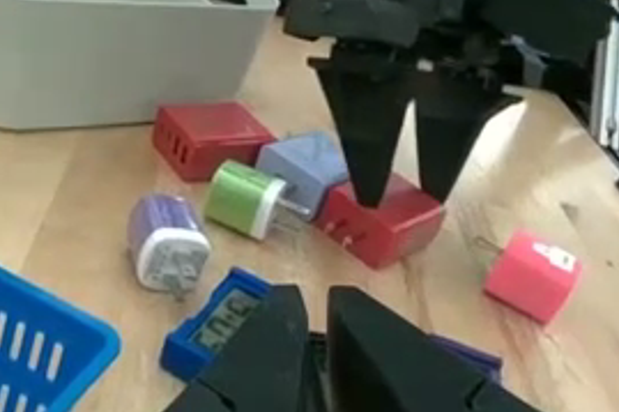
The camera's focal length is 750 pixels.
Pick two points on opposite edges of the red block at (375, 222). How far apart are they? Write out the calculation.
Real size: about 5.6 cm
Edge pixels: (352, 254), (406, 182)
Apparent size = sqrt((406 - 352)^2 + (254 - 182)^2) = 90 px
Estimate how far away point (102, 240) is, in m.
0.387
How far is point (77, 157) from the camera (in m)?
0.450
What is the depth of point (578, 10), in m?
0.361
